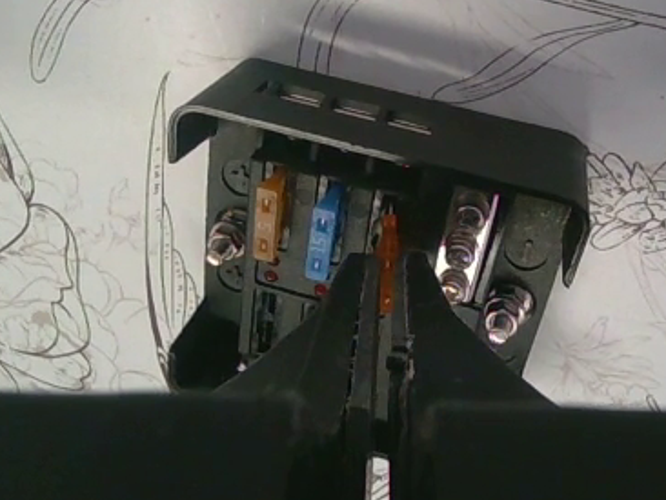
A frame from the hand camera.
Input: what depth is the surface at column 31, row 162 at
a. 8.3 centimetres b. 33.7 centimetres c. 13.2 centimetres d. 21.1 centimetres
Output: d
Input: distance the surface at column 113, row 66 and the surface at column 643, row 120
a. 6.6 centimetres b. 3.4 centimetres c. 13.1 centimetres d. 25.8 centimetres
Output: c
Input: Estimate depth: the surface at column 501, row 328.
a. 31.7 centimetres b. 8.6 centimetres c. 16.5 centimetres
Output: c
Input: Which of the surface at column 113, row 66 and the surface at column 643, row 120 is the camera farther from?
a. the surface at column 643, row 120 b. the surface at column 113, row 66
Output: b
